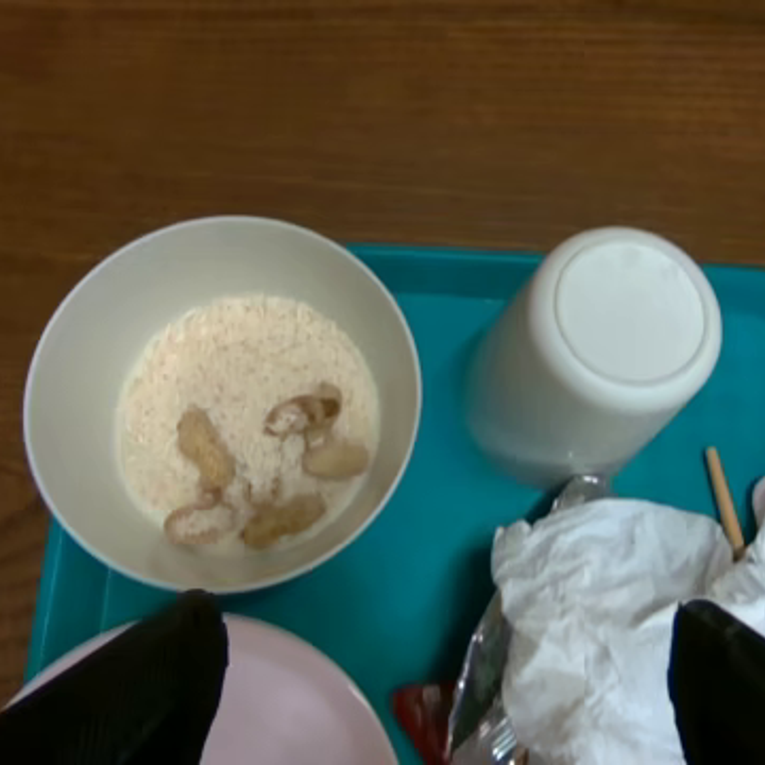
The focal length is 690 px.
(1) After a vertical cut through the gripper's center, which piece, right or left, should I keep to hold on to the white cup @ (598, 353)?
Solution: right
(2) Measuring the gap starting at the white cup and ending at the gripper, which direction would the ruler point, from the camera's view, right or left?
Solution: left
